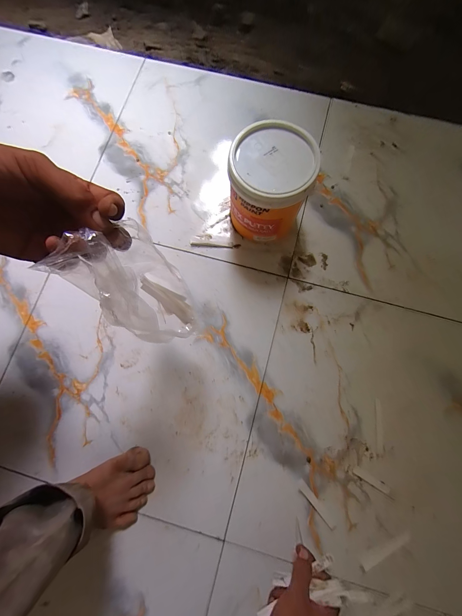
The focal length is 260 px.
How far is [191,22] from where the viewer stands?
30.81 inches

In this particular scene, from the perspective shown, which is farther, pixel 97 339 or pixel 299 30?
pixel 299 30

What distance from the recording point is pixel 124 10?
0.73 meters

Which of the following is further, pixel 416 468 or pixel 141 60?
pixel 141 60

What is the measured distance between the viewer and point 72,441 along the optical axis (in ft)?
1.60

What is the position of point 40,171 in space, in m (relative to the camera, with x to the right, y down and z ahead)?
(-0.136, -0.097, 0.184)

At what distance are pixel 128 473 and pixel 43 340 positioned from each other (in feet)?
1.02

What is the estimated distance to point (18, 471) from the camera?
48.2cm

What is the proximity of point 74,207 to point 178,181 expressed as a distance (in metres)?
0.47

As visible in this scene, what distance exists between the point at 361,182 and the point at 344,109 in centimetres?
21.4

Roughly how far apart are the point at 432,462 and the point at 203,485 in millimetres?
427

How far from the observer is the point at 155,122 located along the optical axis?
63.4 centimetres

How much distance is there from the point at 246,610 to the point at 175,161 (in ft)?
2.91

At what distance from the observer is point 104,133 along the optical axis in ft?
2.07

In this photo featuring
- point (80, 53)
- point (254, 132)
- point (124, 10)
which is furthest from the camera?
point (124, 10)

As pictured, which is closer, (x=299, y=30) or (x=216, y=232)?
(x=216, y=232)

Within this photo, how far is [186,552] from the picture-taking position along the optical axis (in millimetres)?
455

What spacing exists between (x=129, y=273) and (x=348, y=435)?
1.596 ft

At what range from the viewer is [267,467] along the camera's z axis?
0.48 metres

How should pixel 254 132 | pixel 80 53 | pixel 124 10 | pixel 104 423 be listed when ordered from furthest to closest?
pixel 124 10
pixel 80 53
pixel 104 423
pixel 254 132

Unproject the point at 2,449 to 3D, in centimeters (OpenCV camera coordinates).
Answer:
(-43.4, 26.9, 49.0)

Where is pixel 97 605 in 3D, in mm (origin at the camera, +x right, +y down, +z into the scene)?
(-226, 505, 436)

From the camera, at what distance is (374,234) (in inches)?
22.67
